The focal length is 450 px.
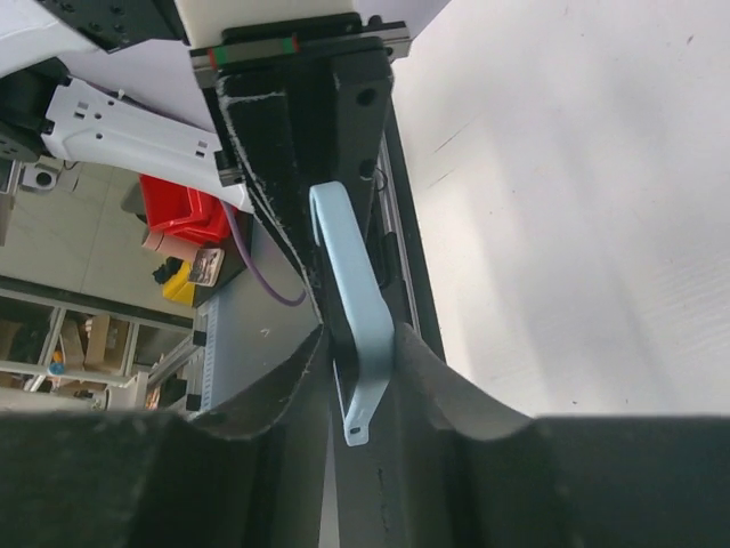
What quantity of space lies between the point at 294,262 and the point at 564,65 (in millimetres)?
335

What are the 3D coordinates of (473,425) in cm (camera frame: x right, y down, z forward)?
(1.7, 2.3, 6.9)

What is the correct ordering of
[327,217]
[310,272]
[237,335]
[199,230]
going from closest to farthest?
[327,217]
[310,272]
[237,335]
[199,230]

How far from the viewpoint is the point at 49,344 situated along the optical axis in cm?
223.5

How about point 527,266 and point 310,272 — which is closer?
point 310,272

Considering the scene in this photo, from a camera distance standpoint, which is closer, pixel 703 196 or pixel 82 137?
pixel 703 196

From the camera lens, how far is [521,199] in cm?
39.0

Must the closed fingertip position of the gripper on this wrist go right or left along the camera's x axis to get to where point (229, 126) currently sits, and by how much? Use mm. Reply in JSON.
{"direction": "left", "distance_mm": 45}

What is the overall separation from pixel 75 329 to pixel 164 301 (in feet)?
1.515

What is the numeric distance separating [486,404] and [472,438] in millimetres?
42

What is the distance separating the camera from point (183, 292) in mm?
2452

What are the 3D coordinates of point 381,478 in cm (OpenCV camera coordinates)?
(1.4, 18.6, 41.5)

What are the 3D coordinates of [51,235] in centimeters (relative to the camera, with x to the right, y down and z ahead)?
(-164.1, -23.1, 229.9)

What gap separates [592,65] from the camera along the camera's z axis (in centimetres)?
37.2

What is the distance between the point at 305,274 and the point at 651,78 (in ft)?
1.021

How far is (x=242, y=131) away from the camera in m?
0.153

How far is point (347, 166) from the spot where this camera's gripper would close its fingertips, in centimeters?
6.9

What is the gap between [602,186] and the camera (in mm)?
336

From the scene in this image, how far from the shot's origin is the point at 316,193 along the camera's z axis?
6.23 inches

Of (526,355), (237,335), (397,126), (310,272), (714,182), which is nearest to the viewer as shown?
(310,272)

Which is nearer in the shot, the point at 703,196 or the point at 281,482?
the point at 281,482

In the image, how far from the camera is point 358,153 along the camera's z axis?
175mm

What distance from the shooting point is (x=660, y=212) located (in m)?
0.299

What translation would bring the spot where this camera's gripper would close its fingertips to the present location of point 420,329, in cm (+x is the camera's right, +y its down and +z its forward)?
(5.5, 3.1, 29.1)

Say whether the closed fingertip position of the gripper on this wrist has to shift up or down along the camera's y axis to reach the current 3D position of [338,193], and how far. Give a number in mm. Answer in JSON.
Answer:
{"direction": "up", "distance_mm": 48}

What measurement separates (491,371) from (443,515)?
12.50 inches

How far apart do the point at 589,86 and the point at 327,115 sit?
30.5cm
